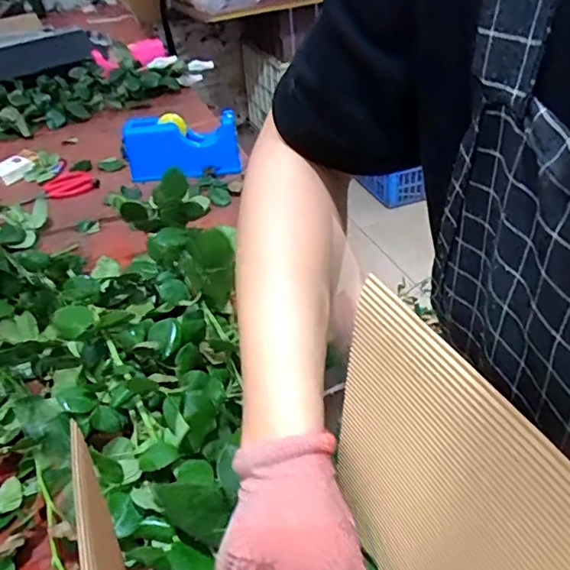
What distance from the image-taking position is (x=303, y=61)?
328mm

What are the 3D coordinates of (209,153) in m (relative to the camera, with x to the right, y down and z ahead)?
(-0.141, -0.245, 1.032)

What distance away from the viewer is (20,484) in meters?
0.502

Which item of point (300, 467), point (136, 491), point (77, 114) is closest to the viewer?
point (300, 467)

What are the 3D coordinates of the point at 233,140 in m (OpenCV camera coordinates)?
(-0.095, -0.265, 1.017)

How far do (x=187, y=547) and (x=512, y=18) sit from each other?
36.1 centimetres

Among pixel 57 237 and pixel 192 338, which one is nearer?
pixel 192 338

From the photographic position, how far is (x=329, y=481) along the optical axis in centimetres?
30.6

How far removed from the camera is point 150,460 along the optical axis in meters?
0.408

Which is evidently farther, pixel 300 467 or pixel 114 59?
pixel 114 59

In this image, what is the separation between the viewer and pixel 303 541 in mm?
289

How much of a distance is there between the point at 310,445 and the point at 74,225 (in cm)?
73.0

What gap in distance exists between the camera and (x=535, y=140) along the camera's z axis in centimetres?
18.7

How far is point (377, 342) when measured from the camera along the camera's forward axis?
0.877 feet

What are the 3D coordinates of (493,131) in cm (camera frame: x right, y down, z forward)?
(7.8, -5.8, 20.7)

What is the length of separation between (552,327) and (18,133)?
4.857 feet

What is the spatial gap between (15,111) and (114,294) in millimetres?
965

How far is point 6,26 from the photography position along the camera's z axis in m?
2.068

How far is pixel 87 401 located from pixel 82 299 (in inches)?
7.40

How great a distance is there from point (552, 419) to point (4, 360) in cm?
56.8

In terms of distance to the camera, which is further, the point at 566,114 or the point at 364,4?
the point at 364,4

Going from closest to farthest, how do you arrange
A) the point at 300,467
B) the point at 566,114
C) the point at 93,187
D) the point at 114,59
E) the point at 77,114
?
the point at 566,114, the point at 300,467, the point at 93,187, the point at 77,114, the point at 114,59

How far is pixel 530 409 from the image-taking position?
0.730ft
